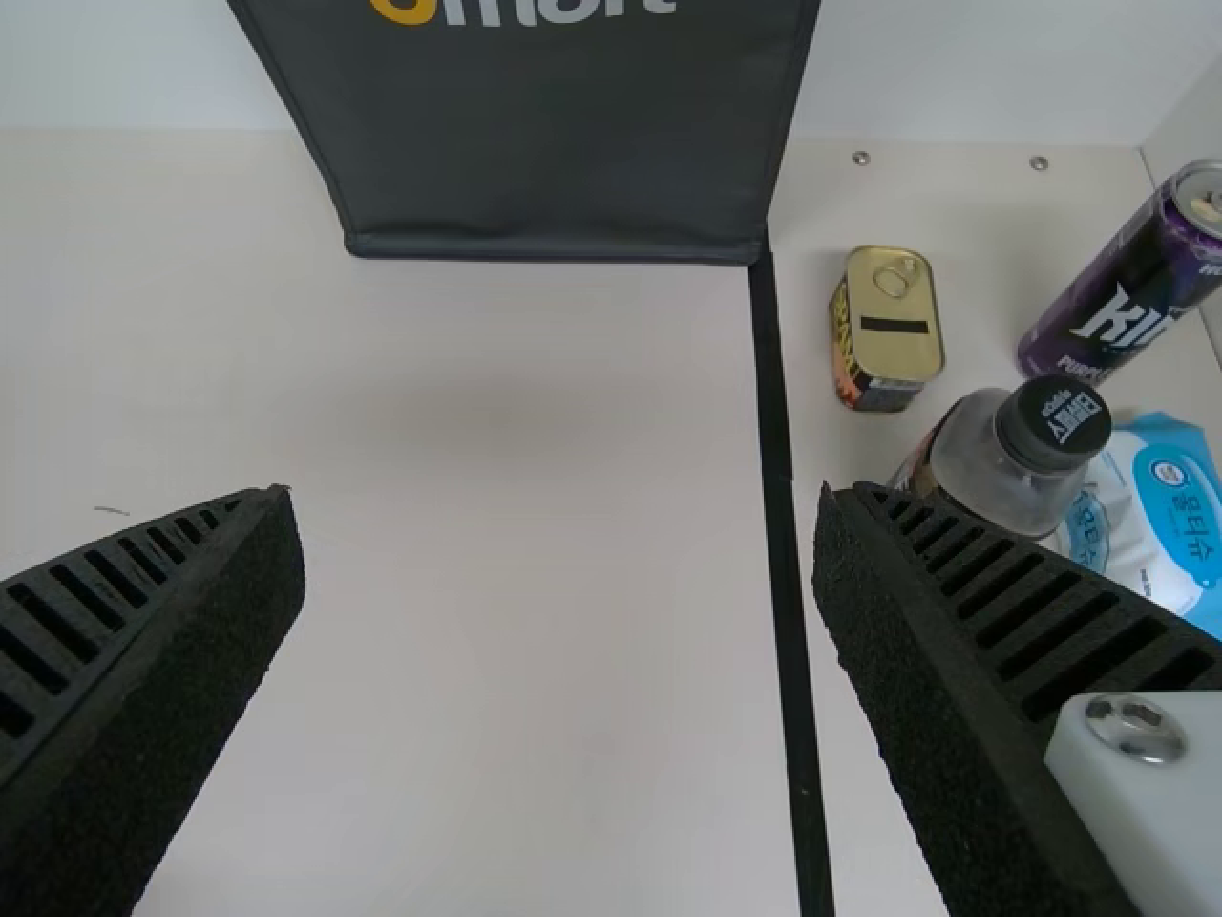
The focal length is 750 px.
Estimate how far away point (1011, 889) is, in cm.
6.1
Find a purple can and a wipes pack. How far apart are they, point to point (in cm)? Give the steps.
Purple can: pixel (1127, 287), depth ~ 41.6 cm
Wipes pack: pixel (1158, 516), depth ~ 41.4 cm
Offset across the image ~ 12.9 cm
Depth offset = 41.6 - 41.4 = 0.2 cm
Total distance = sqrt(offset across the image**2 + depth offset**2) = sqrt(12.9**2 + 0.2**2) = 12.9 cm
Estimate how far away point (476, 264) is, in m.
0.54
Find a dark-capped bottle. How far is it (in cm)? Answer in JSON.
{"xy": [1012, 461], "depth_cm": 31.8}
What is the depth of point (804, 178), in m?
0.58
